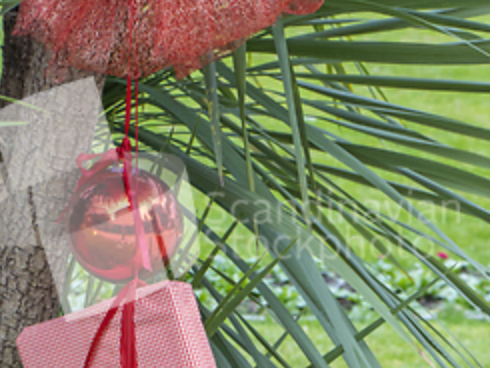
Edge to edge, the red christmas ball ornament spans 0.4ft.
